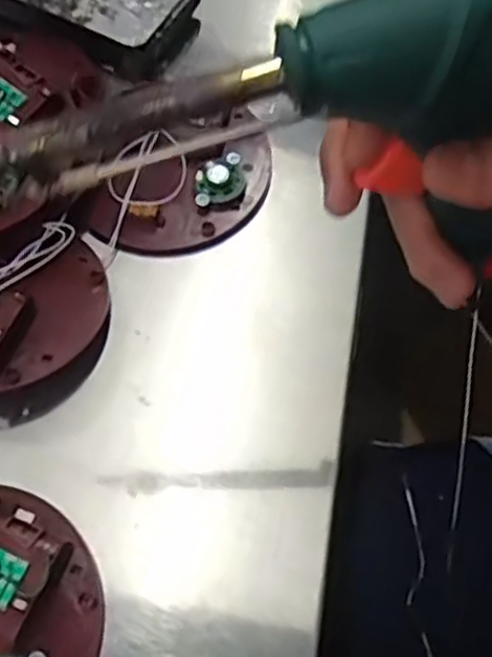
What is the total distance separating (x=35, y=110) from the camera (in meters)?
0.41

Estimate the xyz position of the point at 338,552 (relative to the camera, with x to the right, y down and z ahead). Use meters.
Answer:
(0.060, 0.144, 0.507)

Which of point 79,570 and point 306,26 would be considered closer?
point 306,26

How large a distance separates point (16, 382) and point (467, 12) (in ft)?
0.89

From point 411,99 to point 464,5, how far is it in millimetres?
30

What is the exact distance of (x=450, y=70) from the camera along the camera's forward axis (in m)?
0.21

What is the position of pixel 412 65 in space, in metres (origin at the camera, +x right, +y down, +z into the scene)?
(0.046, -0.072, 0.204)

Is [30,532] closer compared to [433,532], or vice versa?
[30,532]

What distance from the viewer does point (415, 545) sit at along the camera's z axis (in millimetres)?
501

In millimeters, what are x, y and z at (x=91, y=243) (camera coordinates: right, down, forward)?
(-89, -50, 445)

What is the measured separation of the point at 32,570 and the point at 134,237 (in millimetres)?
186

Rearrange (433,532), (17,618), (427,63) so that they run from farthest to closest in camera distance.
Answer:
(433,532) > (17,618) > (427,63)

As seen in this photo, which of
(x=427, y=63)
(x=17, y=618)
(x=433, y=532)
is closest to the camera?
(x=427, y=63)

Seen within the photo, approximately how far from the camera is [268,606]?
514 mm

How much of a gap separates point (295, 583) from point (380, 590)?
0.181 ft

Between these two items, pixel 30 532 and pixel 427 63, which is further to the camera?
pixel 30 532

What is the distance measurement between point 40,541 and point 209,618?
20.6 cm

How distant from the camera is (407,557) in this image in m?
0.50

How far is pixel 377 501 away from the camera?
510 millimetres

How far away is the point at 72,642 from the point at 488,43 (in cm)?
29.2

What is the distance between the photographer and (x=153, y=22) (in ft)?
1.68

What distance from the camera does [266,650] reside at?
0.50 m

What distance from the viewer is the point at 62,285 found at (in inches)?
16.51
